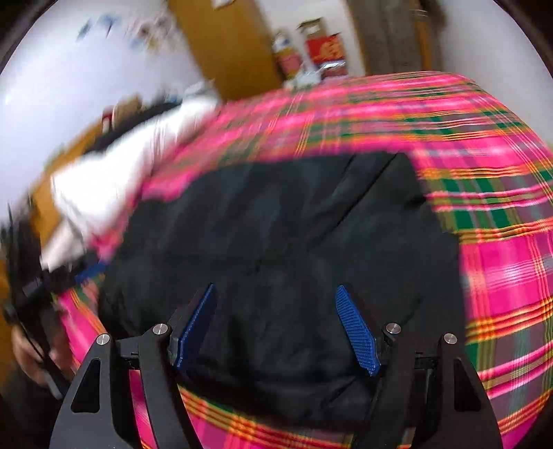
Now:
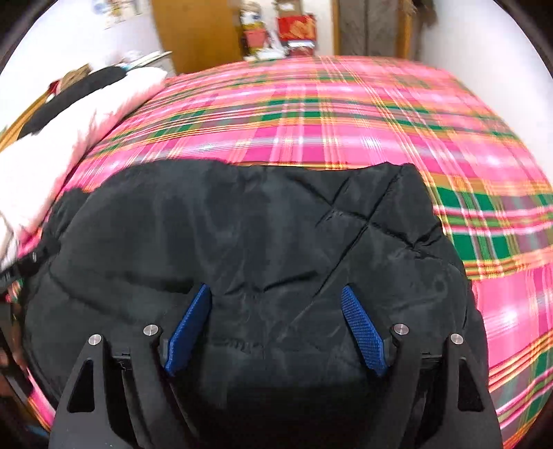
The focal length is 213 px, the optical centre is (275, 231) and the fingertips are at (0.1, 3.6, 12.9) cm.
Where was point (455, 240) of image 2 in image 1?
[453, 215]
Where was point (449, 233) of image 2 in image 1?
[447, 210]
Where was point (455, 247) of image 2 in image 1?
[453, 221]
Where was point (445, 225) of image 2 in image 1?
[445, 205]
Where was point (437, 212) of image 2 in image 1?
[439, 196]
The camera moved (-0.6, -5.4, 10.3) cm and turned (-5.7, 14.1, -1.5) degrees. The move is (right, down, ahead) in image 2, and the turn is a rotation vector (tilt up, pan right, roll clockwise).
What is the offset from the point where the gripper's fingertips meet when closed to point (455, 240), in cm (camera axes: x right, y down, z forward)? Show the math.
Match in image 1: (453, 215)
Lens distortion: too large to triangulate
Depth ≈ 18.0 cm
Right of the camera ≈ 20.8 cm
Down from the camera ≈ 1.0 cm
From the fingertips = (right, down, depth) − fingertips = (20.8, 1.0, 18.0) − (0.1, 3.6, 12.9) = (20.7, -2.6, 5.1) cm
Would closing now pinch that exact spot? no
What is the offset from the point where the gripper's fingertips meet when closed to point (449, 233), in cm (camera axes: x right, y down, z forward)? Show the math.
Match in image 1: (447, 210)
Lens distortion: too large to triangulate
Depth ≈ 18.7 cm
Right of the camera ≈ 20.4 cm
Down from the camera ≈ 0.2 cm
From the fingertips = (right, down, depth) − fingertips = (20.4, 0.2, 18.7) − (0.1, 3.6, 12.9) = (20.3, -3.4, 5.8) cm
Would closing now pinch that exact spot? no
